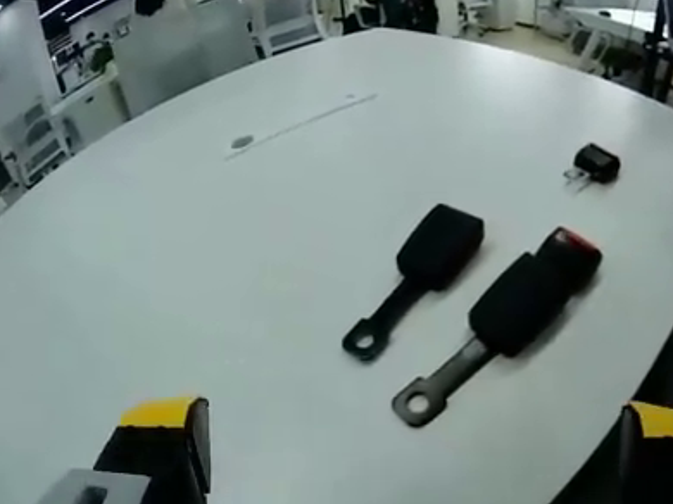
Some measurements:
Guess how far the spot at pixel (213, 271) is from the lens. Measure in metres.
It's 0.358 metres away.
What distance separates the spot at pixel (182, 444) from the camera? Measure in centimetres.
It's 7.9 centimetres away.
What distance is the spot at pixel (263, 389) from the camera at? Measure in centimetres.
I'd say 25.8 centimetres.
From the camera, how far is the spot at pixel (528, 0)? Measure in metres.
Looks like 3.102 metres.
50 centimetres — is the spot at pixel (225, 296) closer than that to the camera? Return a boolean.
True
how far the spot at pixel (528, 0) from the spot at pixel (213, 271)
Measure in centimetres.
Just about 463.5 centimetres.
